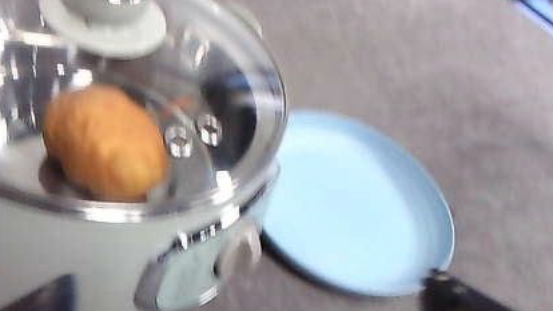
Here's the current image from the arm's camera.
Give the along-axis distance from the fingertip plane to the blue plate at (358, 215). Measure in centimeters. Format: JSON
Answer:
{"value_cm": 37.5}
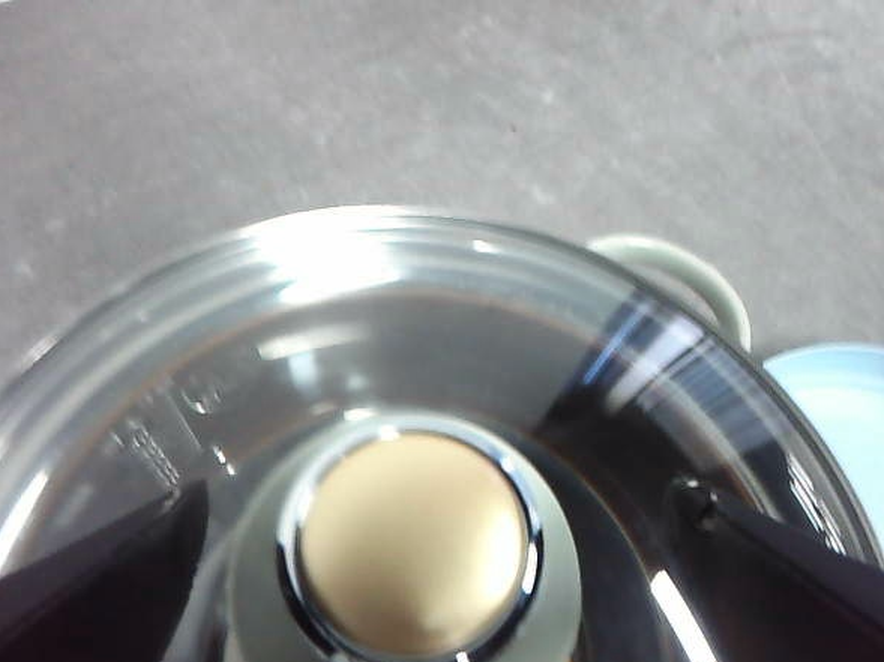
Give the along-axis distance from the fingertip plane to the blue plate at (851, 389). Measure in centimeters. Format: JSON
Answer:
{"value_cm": 20.9}
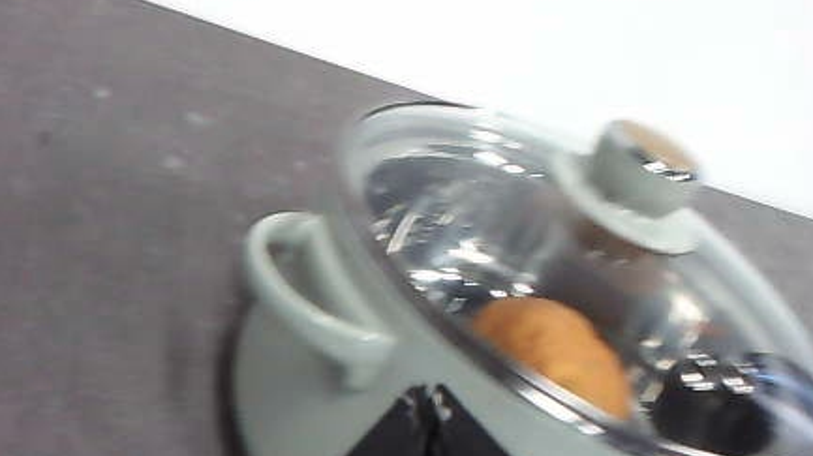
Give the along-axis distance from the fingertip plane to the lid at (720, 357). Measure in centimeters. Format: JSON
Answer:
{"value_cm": 25.9}
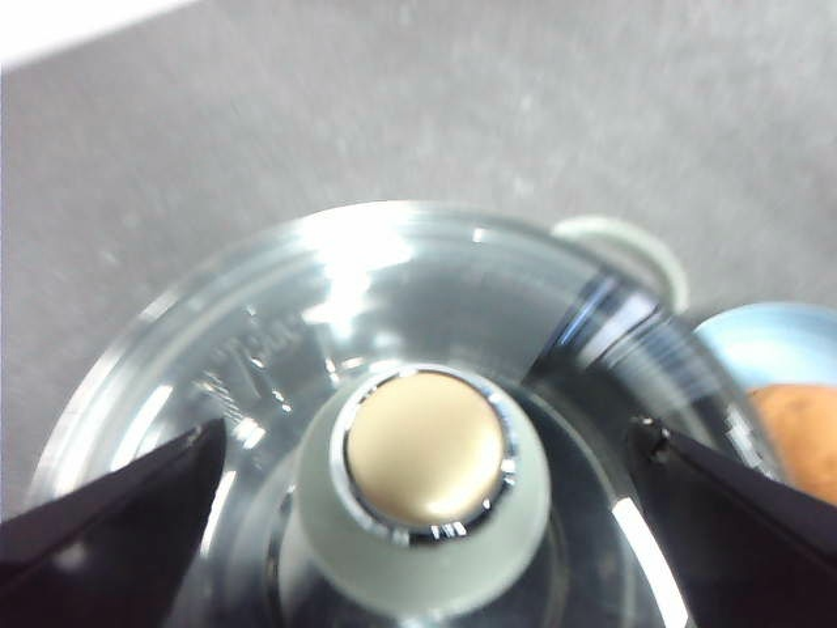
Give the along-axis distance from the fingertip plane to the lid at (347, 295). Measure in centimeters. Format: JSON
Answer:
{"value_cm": 12.6}
